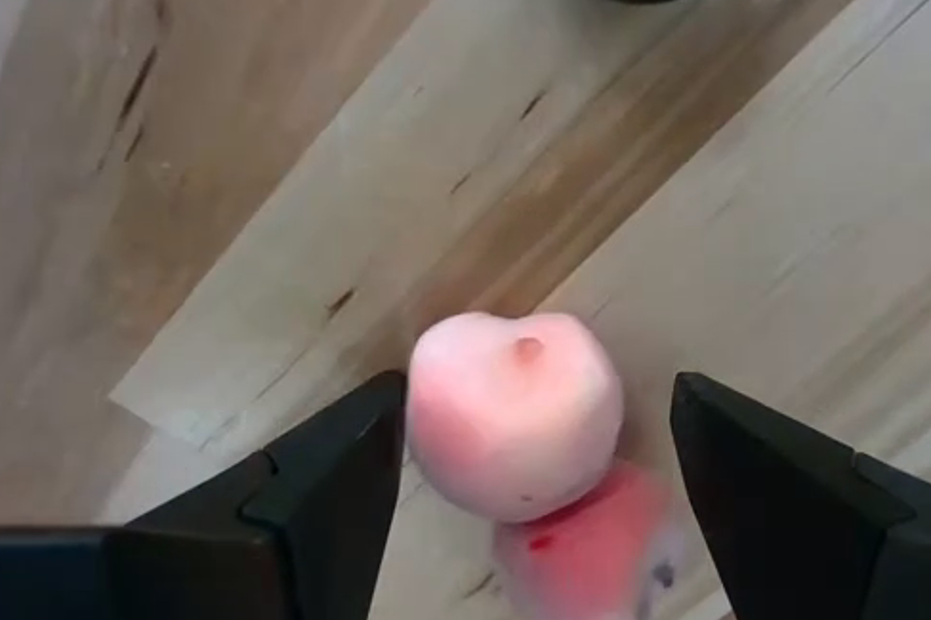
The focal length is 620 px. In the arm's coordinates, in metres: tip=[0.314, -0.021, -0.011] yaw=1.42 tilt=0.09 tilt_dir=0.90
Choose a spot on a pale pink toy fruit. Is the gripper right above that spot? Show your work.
Pale pink toy fruit: pixel (514, 416)
Spot straight below the gripper: (551, 404)
Offset right in the image: about -0.009 m
Offset up in the image: about 0.013 m
Image right, in the arm's axes = (cos(yaw), sin(yaw)) = (cos(1.42), sin(1.42)) = (0.150, 0.989)
Image up, in the arm's axes = (-sin(yaw), cos(yaw)) = (-0.989, 0.150)
Move = offset right * image right + offset up * image up = -0.009 * (0.150, 0.989) + 0.013 * (-0.989, 0.150) = (-0.014, -0.007) m
Goal = tip + move = (0.314, -0.021) + (-0.014, -0.007) = (0.300, -0.028) m
Length of the move = sqrt((-0.014)^2 + (-0.007)^2) = 0.016 m
Lined up (within 0.02 m)? 0.016 < 0.02, so yes
